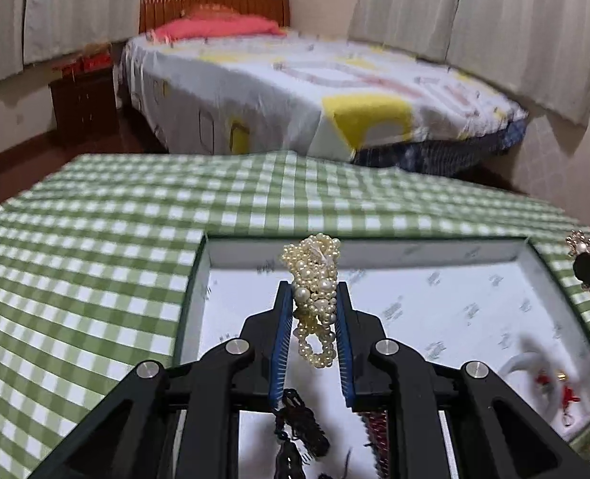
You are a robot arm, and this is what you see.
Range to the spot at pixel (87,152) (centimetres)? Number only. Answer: 142
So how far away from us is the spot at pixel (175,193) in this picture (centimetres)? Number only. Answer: 31
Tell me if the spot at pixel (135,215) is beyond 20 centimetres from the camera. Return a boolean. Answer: True
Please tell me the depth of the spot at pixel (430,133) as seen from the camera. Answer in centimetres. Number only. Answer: 59
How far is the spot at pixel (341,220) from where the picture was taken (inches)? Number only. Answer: 11
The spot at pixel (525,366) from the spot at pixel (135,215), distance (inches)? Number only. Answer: 16
